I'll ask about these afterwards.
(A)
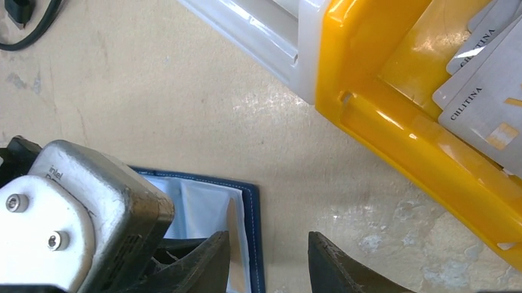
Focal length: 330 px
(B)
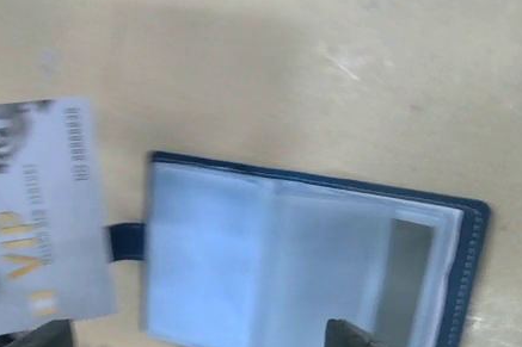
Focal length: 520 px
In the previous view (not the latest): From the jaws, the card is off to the right as seen in the photo.
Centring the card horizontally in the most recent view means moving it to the right.
